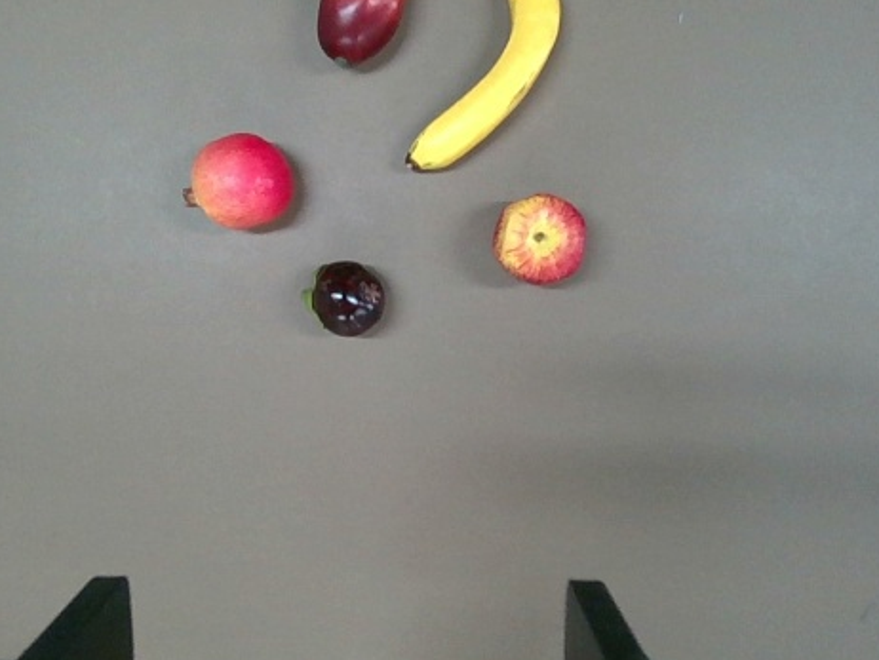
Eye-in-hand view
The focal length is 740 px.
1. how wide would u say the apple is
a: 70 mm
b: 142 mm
a
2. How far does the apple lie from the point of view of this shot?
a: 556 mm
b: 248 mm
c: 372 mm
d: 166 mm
a
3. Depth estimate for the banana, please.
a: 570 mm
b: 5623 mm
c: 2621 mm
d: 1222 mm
a
